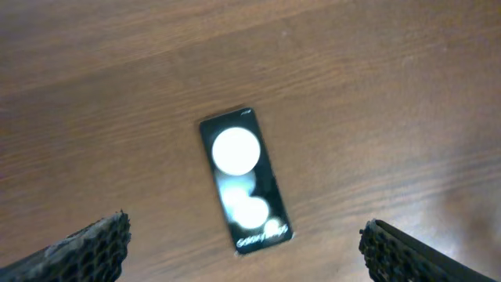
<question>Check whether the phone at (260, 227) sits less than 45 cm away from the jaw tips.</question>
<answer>yes</answer>
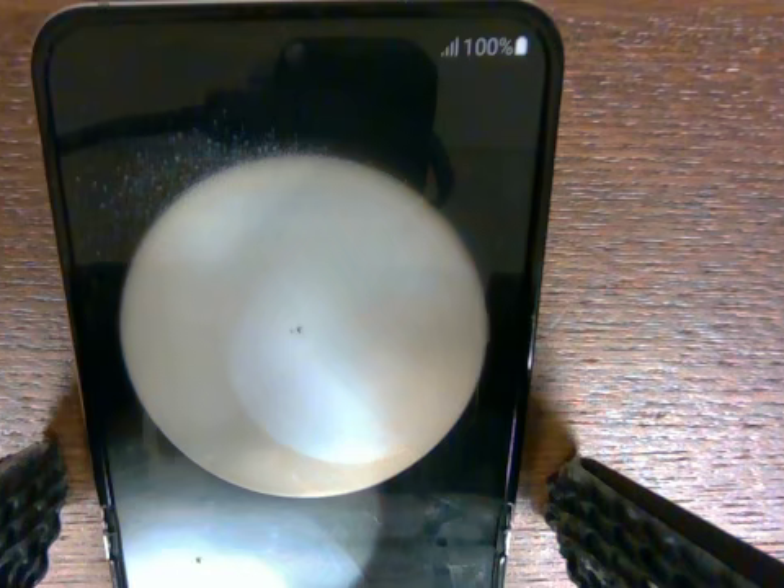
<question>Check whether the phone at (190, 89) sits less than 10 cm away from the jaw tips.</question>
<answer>yes</answer>
